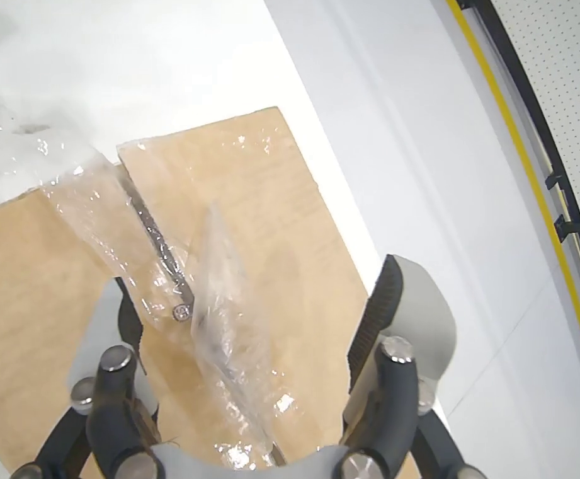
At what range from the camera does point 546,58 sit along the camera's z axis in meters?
1.61

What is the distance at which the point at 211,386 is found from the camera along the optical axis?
0.511ft

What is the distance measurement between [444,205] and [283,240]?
143.2cm

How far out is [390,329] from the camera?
86 mm

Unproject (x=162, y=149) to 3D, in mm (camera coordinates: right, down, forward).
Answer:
(-68, -45, 156)

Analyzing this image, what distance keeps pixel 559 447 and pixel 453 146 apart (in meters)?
1.78

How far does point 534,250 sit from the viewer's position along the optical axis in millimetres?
1724

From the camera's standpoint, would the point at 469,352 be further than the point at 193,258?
Yes

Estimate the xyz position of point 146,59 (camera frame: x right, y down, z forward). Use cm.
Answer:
(-16.4, -20.2, 33.6)

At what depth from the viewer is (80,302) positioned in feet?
0.47

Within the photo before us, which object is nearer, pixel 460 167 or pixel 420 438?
pixel 420 438

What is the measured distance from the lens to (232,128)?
0.19 m

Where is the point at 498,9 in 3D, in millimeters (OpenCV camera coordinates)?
(1091, -1199, 1647)

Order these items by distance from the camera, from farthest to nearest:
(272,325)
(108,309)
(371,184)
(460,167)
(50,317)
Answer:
(460,167), (371,184), (272,325), (50,317), (108,309)

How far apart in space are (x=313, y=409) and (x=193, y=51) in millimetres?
397

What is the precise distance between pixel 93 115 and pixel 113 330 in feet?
1.00

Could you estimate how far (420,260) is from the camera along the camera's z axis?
1333 millimetres

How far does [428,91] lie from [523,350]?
54.23 inches

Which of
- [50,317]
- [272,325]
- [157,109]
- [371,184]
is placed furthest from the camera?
[371,184]

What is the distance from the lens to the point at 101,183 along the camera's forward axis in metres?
0.14

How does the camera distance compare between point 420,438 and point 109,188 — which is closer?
point 420,438

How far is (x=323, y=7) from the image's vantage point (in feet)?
4.09

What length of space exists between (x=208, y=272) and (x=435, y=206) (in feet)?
4.69
